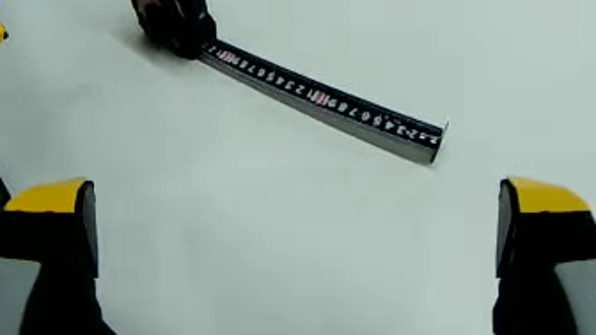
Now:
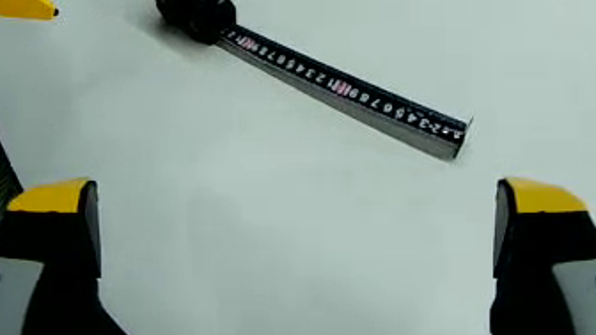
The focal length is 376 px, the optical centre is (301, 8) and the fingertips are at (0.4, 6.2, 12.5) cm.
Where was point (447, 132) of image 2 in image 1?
[423, 137]
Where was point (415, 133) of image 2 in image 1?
[394, 140]
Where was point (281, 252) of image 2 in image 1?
[267, 257]
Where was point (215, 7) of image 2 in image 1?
[196, 23]
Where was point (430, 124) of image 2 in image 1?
[407, 131]
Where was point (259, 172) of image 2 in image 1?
[244, 181]
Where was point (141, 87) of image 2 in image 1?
[125, 101]
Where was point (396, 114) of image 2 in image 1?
[374, 122]
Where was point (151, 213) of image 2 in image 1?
[141, 222]
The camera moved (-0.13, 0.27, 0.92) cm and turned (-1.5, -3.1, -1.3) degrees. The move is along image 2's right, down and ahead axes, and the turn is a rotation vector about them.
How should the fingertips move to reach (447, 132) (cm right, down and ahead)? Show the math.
In image 1: (423, 137)
Lens distortion: too large to triangulate
Depth by eye ≈ 24.1 cm
Right of the camera ≈ 10.3 cm
Down from the camera ≈ 8.7 cm
Offset = (right, down, depth) - fingertips = (10.3, 8.7, 24.1) - (0.4, 6.2, 12.5) = (9.9, 2.5, 11.6) cm
Between the fingers? no
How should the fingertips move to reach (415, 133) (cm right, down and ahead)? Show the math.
In image 1: (394, 140)
Lens distortion: too large to triangulate
Depth by eye ≈ 24.6 cm
Right of the camera ≈ 8.1 cm
Down from the camera ≈ 8.8 cm
Offset = (right, down, depth) - fingertips = (8.1, 8.8, 24.6) - (0.4, 6.2, 12.5) = (7.7, 2.6, 12.1) cm
Between the fingers? no
